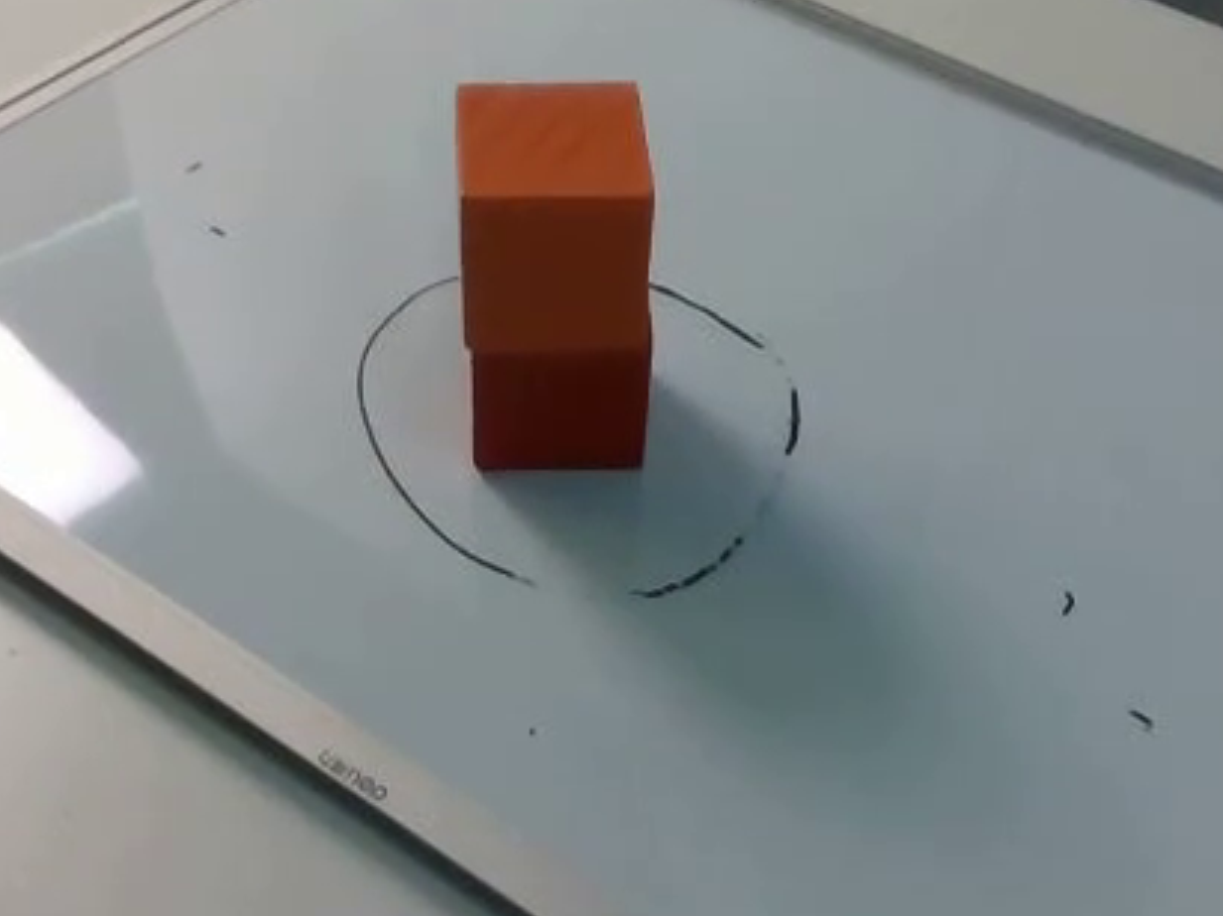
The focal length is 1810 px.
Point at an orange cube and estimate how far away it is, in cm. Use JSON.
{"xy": [554, 206], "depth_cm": 45.6}
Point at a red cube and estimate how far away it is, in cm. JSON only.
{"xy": [560, 402], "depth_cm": 50.9}
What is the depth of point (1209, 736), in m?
0.480
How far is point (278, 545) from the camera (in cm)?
51.3
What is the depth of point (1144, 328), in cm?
58.9
